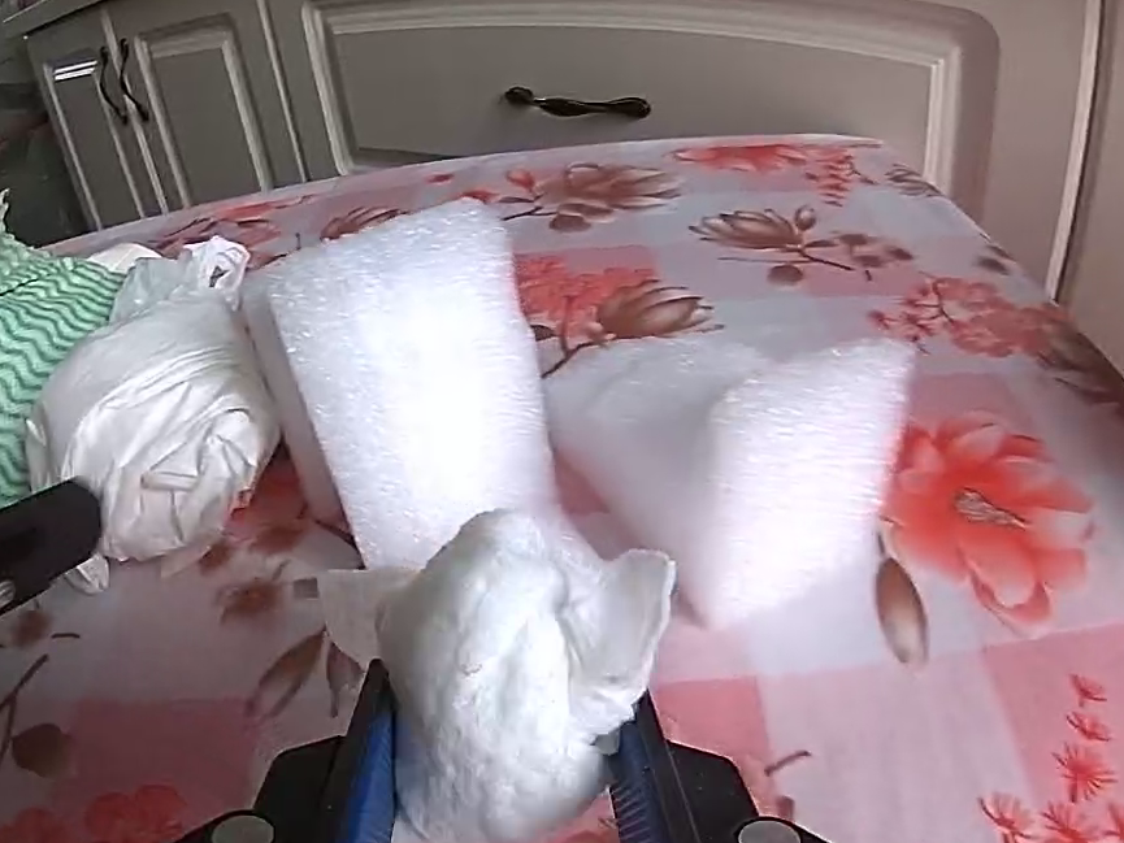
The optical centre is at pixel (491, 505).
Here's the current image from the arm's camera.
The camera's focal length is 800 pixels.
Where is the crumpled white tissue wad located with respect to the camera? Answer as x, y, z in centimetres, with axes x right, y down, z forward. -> (0.2, 2.4, 10.5)
